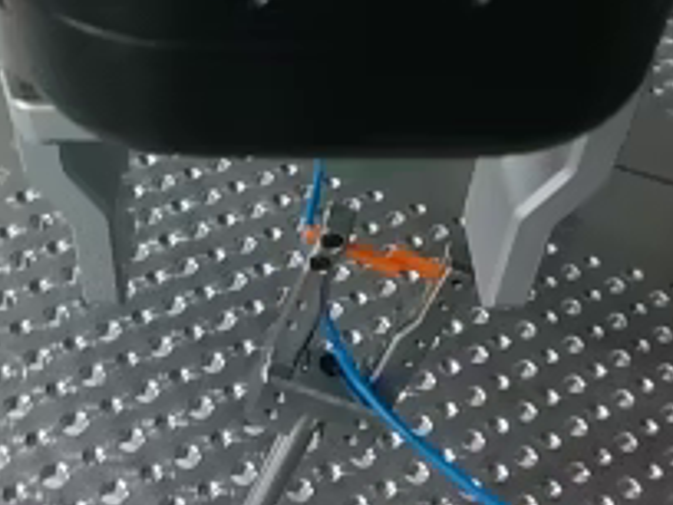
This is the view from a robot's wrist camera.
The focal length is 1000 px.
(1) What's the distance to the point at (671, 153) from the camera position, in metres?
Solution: Looks like 0.525 m.
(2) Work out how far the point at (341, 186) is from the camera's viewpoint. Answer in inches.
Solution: It's about 17.5 in away.
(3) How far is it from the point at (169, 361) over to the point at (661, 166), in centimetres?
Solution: 28.2 cm
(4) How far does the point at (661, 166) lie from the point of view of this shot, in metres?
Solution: Somewhere near 0.517 m.
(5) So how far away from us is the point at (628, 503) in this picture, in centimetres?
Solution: 38.1 cm from the camera.
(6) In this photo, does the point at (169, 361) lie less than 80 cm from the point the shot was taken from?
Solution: yes
